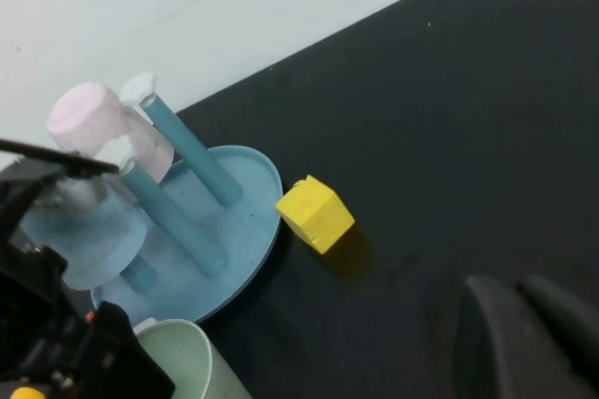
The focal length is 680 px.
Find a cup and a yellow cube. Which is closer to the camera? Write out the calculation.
Cup: at (175, 343), depth ≈ 34.7 cm
Yellow cube: at (313, 211), depth ≈ 39.3 cm
Comparison: 34.7 < 39.3
Closer to the camera: cup
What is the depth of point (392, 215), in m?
0.396
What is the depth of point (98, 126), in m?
0.414
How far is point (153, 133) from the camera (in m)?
0.442
